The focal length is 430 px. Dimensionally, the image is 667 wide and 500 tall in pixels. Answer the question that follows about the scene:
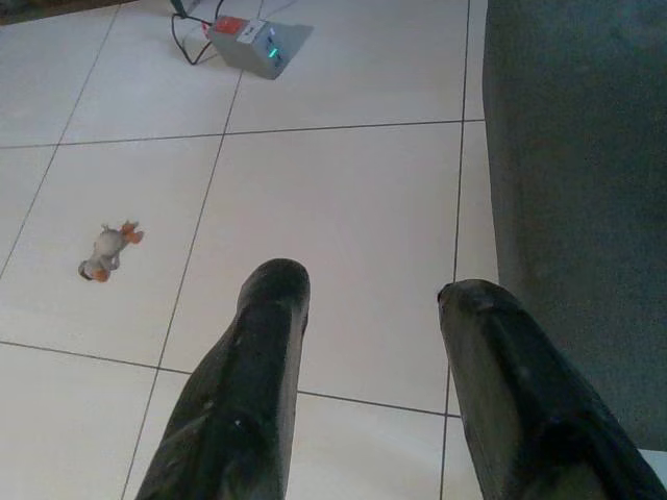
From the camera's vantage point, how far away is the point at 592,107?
0.428 m

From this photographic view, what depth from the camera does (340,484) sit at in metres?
0.686

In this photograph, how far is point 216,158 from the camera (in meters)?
1.008

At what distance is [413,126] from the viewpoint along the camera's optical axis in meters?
0.902

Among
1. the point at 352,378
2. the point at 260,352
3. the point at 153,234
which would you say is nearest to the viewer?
the point at 260,352

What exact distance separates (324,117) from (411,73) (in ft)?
0.709

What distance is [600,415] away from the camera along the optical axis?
61 millimetres

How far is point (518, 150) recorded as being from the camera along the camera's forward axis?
1.459ft

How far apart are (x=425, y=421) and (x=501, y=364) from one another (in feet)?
2.250

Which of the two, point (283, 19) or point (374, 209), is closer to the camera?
point (374, 209)

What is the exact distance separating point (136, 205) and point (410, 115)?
0.676 m

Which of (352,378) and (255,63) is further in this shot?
(255,63)

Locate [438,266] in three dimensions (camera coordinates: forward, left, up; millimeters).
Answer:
(788, -190, -31)

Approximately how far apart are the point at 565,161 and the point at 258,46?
0.790 m

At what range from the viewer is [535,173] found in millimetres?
426

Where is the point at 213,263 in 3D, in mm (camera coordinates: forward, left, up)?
(904, 261, -29)

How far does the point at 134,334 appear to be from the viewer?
889mm

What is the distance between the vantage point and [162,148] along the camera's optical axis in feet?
3.506

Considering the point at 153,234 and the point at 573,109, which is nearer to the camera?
the point at 573,109

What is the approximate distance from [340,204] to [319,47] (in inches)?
17.62

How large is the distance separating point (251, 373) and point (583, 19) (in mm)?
569

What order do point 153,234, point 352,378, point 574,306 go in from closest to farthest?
point 574,306
point 352,378
point 153,234

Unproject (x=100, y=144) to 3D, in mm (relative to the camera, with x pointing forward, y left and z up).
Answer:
(1136, 633, 284)
